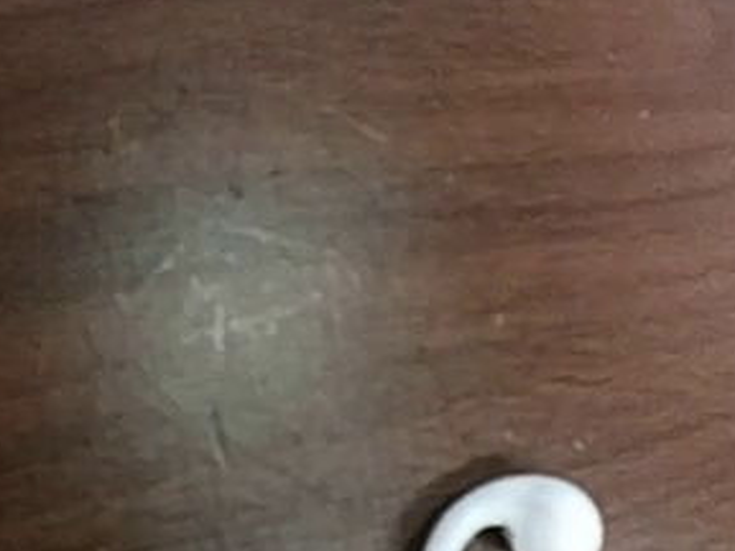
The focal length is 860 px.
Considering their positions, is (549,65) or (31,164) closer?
(31,164)

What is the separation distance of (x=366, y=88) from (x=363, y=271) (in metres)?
0.026

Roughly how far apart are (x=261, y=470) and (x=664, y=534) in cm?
6.6

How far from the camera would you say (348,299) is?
112mm

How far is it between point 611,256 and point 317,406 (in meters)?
0.053

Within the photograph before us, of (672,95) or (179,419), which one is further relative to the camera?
(672,95)

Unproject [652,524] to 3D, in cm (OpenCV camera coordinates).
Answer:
(4.5, 3.7, 12.4)

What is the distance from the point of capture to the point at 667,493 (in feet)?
0.415

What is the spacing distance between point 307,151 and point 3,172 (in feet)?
0.128

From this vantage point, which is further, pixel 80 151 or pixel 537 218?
pixel 537 218

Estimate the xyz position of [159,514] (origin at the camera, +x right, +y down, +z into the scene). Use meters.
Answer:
(-0.025, 0.028, 0.098)

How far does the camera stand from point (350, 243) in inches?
4.45

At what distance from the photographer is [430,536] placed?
110 mm

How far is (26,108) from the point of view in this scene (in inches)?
3.95

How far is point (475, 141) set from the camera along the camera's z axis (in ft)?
0.404

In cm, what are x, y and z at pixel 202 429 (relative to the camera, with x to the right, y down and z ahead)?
(-2.0, 1.9, 10.2)

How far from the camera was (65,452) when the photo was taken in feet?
0.312

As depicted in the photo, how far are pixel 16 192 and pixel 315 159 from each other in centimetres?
3.9

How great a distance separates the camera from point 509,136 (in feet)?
0.412

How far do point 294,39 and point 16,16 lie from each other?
3.7 centimetres

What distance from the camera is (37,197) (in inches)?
3.90
